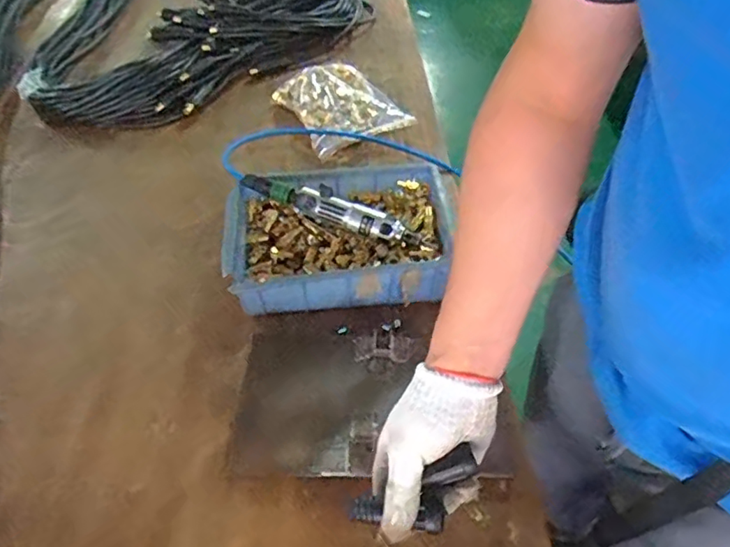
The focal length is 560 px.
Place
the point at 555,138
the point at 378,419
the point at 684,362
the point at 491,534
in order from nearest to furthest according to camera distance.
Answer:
the point at 684,362 < the point at 555,138 < the point at 491,534 < the point at 378,419

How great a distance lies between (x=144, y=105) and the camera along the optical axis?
1055 mm

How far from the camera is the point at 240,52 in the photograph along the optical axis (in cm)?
116.1

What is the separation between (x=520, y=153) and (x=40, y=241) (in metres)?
0.726

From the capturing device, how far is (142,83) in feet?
3.442

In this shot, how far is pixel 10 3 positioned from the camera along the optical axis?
1250mm

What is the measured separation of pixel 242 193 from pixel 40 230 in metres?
0.322

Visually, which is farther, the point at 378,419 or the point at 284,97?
the point at 284,97

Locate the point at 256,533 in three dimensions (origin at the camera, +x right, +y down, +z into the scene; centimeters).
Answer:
(-10.8, 25.8, 56.0)

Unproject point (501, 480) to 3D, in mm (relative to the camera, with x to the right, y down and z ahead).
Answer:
(143, 217, 590)

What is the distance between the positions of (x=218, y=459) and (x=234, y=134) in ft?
2.161

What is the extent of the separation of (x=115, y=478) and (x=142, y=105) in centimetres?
71.9

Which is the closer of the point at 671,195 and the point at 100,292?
the point at 671,195

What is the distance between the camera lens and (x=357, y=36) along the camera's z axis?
51.36 inches

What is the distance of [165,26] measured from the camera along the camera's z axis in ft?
3.975

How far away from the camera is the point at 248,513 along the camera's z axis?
57.2cm

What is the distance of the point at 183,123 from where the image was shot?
3.447ft

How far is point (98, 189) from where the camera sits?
3.067ft

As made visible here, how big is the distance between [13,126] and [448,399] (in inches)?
38.13

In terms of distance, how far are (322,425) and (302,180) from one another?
35.5cm

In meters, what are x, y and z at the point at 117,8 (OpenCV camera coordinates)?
(-0.593, -0.637, 1.350)

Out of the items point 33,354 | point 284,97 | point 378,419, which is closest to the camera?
point 378,419

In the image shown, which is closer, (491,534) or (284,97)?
(491,534)
